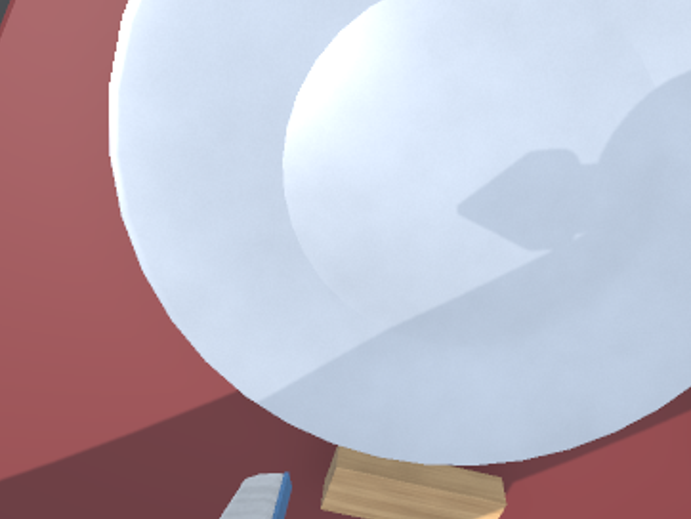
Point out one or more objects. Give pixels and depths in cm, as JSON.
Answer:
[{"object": "block", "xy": [413, 495], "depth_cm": 27.9}, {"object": "plate", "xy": [474, 140], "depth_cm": 22.1}]

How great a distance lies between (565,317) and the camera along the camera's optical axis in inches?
9.76

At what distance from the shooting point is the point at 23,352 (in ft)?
0.914

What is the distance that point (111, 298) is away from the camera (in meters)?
0.264

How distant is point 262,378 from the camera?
0.832 feet

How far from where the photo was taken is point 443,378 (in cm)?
26.0

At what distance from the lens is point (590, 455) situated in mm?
284

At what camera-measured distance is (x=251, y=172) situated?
229 millimetres

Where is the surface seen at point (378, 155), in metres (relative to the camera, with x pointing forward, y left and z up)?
(0.226, -0.012, 0.035)

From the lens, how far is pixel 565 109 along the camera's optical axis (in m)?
0.213
